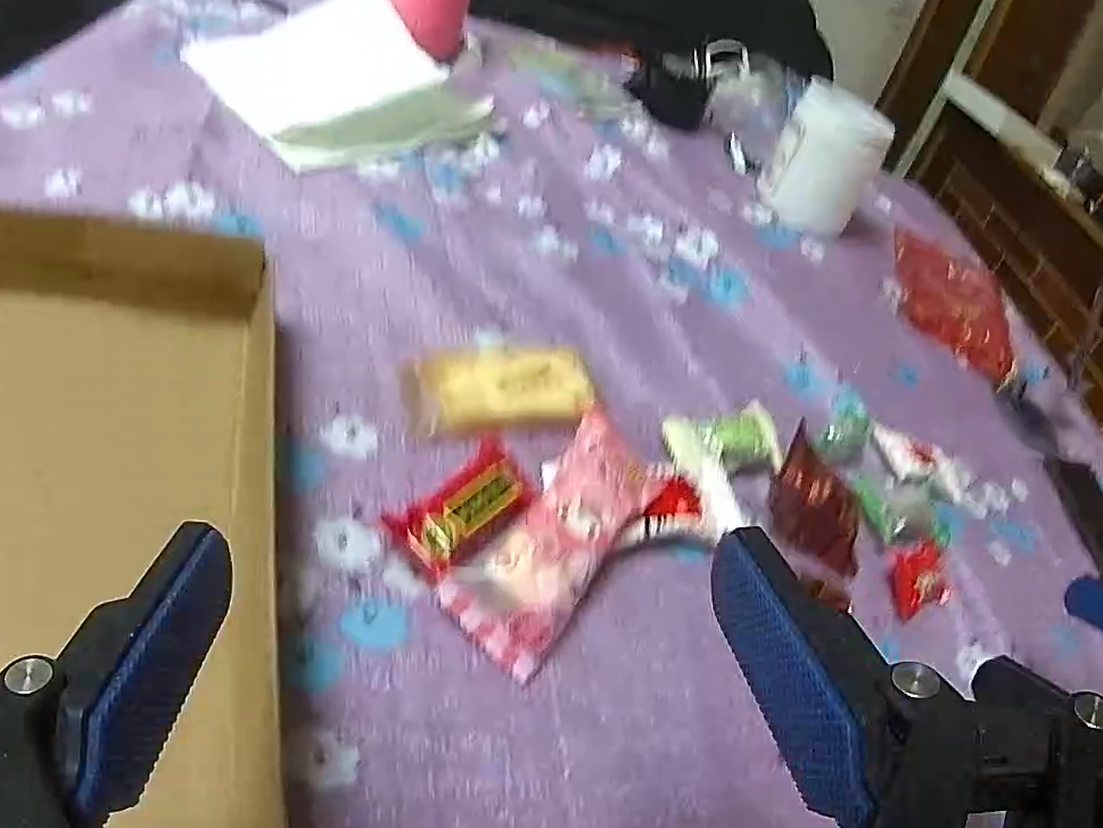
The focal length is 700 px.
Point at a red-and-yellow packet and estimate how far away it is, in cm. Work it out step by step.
Position in the image: (462, 508)
Edges: (440, 485), (484, 543)
Apparent size = √((484 − 440)² + (543 − 485)²) = 73 px
Physical size ≈ 2.4 cm
Depth = focal length × physical size ÷ apparent size = 700 × 2.4 ÷ 73 = 23.0 cm
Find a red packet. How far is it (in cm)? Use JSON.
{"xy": [953, 296], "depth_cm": 48.2}
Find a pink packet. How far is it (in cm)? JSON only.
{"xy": [561, 549], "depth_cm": 21.4}
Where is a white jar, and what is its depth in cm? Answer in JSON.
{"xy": [829, 156], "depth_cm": 47.3}
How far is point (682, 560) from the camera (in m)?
0.252
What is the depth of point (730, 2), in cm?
139.1
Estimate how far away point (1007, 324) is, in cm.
46.9
